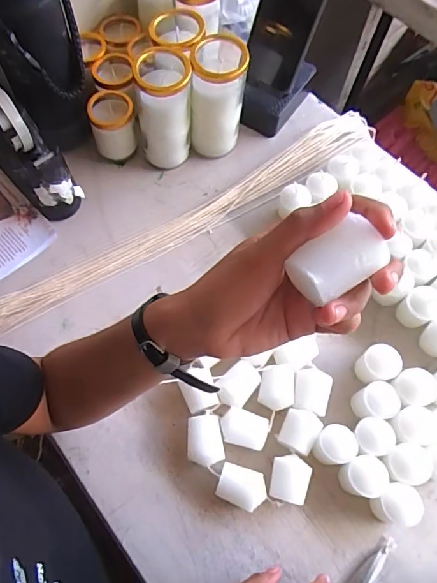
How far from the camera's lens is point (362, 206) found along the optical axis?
9.87 inches

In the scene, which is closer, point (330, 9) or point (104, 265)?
point (104, 265)

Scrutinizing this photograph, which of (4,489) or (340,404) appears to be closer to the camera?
(4,489)

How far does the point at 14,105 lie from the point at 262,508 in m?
0.544

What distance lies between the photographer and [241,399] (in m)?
0.489

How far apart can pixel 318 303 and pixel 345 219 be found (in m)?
0.046

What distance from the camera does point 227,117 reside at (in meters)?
0.589

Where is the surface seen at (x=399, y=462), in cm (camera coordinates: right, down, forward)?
(17.9, 17.1, 45.7)

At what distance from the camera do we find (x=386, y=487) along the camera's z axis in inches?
17.52

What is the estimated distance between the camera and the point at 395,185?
60.2cm

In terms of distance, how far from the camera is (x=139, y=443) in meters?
0.482

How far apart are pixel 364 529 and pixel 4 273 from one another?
1.699ft

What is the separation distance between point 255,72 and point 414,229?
0.301 metres

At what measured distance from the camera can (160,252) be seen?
586mm

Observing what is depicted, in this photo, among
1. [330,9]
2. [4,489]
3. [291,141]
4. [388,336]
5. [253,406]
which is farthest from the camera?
[330,9]

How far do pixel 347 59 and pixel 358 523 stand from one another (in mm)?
1014

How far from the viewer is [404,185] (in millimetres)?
598

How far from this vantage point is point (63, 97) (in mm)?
550

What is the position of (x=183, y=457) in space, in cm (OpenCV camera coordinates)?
(-4.0, 18.4, 48.1)

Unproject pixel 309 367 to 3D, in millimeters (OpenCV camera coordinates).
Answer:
(101, 87, 511)

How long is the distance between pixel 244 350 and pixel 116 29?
0.600m

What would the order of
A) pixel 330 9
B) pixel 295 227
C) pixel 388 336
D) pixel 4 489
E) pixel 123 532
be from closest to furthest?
pixel 295 227, pixel 4 489, pixel 123 532, pixel 388 336, pixel 330 9
